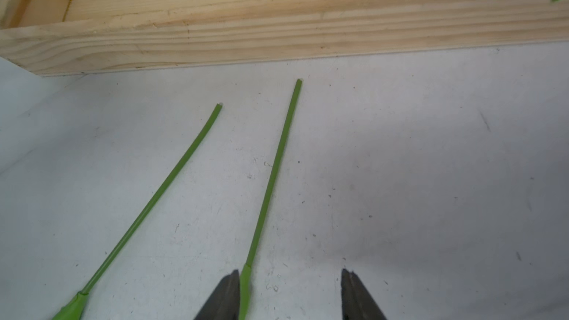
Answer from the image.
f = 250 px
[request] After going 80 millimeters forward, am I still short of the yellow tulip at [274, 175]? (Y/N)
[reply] Y.
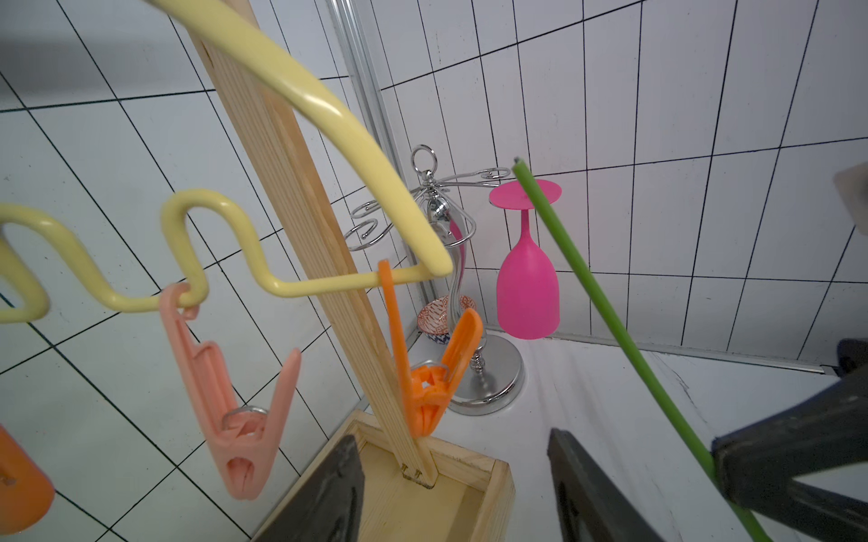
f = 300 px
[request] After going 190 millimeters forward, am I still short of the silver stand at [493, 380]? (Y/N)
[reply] Y.
